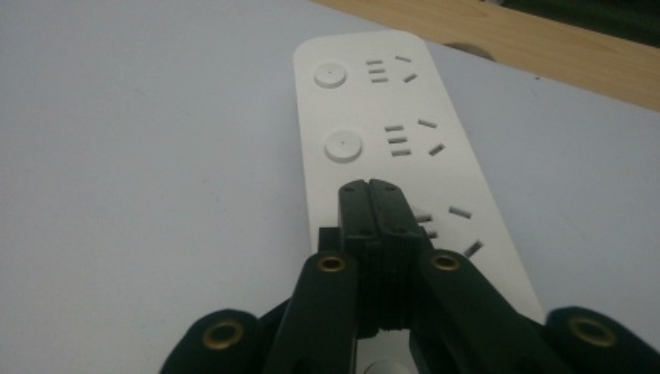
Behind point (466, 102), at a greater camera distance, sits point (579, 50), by 0.05 m.
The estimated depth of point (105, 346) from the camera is 0.13 m.
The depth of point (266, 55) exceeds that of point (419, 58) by 0.05 m.
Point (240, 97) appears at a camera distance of 0.19 m.
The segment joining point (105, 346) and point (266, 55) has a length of 0.17 m.
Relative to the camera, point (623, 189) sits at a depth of 0.16 m.
